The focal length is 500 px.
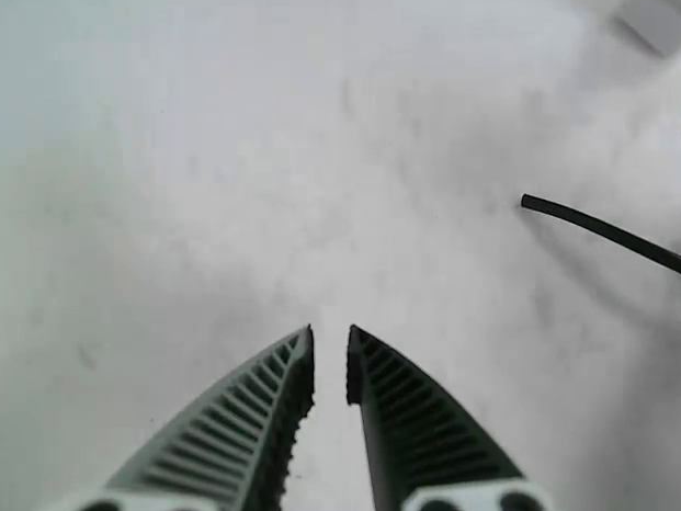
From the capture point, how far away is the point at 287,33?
0.174 meters

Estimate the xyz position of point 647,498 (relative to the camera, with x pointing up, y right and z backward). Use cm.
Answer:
(-7.4, 9.4, -15.5)

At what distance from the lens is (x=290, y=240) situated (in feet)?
0.553

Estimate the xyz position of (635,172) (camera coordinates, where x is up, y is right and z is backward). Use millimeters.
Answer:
(27, 94, -162)

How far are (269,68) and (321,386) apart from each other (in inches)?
4.35

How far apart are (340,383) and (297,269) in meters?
0.040

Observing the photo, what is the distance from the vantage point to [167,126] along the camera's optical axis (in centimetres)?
17.6

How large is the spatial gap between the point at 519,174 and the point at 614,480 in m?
0.099

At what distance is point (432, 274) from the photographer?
0.164 m

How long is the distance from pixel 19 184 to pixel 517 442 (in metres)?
0.191

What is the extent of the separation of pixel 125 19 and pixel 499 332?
0.561 feet

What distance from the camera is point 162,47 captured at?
178 millimetres

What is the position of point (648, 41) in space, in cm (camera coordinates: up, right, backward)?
(7.0, 10.1, -16.4)

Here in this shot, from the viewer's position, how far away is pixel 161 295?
17.0cm

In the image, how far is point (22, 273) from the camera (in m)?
0.175

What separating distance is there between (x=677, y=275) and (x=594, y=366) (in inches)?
1.52

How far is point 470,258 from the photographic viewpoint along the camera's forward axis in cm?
16.4

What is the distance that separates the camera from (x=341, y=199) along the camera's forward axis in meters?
0.169
